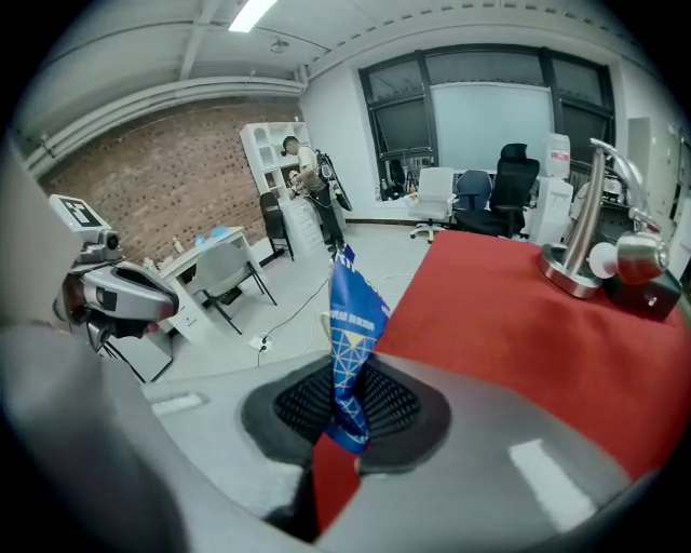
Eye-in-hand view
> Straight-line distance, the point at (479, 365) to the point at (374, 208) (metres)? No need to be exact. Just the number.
2.74
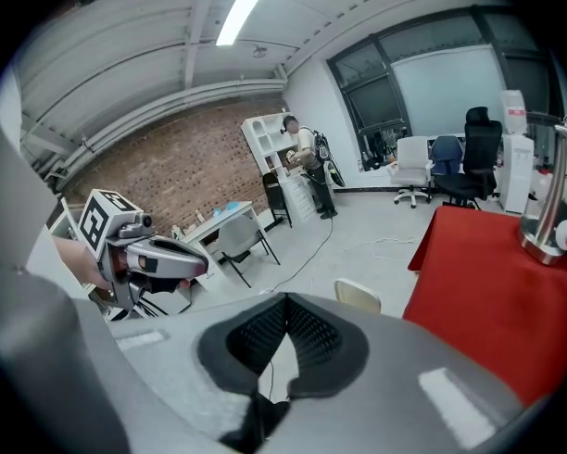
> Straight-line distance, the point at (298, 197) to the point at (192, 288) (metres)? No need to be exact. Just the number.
2.25
